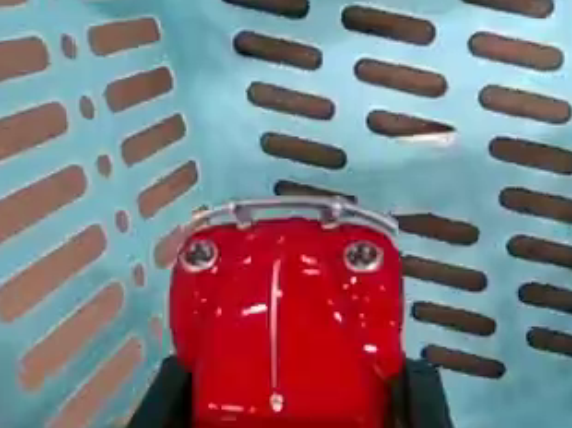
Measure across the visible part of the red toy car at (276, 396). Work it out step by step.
Physical size: about 3.5 cm
Edge pixels: (192, 396), (388, 396)
Apparent size = 388 - 192 = 196 px
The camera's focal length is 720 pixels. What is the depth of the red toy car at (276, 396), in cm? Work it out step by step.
Depth = focal length * physical size / apparent size = 720 * 3.5 / 196 = 12.9 cm
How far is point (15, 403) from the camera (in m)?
0.175
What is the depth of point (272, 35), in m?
0.296
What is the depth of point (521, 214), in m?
0.303
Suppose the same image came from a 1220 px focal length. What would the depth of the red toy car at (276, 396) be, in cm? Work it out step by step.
Depth = focal length * physical size / apparent size = 1220 * 3.5 / 196 = 21.8 cm
